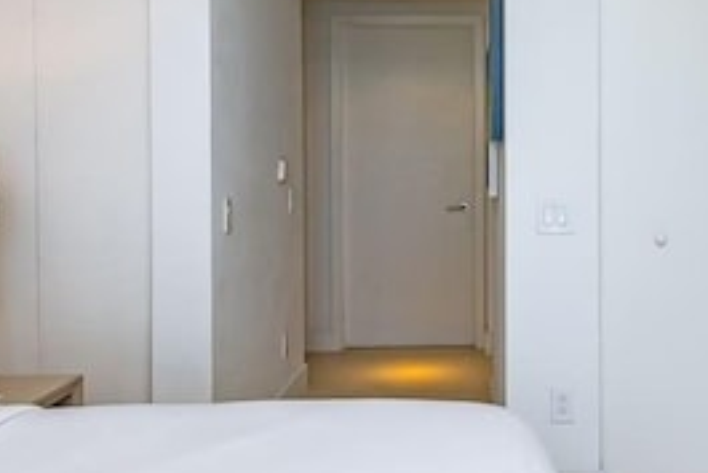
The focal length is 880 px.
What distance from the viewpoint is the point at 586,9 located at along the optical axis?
3.03 meters

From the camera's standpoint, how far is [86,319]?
3378 millimetres

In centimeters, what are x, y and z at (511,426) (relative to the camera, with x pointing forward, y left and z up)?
(192, -35, -41)

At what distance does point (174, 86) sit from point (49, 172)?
1.83 ft

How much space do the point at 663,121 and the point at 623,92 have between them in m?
0.18

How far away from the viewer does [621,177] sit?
10.1 ft

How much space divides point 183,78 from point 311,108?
108 inches

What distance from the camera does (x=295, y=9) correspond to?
4.77 metres

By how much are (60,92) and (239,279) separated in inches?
37.7

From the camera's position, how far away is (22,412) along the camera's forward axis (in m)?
2.19

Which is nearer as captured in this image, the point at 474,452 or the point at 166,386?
the point at 474,452

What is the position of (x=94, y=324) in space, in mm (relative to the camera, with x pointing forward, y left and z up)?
(3374, 903, -307)

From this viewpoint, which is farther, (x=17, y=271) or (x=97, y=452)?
(x=17, y=271)

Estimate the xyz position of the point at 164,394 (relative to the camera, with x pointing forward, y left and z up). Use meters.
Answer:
(3.28, 0.64, -0.55)

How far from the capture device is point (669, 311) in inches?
122

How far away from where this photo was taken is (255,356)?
3941mm

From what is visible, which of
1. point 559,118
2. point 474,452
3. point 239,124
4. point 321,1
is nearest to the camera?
point 474,452

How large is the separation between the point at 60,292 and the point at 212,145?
765 mm

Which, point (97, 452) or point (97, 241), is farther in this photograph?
point (97, 241)

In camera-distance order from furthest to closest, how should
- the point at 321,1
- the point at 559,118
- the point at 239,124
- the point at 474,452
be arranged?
the point at 321,1 → the point at 239,124 → the point at 559,118 → the point at 474,452

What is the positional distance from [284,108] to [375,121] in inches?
55.6

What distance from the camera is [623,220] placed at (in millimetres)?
3101

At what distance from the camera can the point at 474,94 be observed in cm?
580
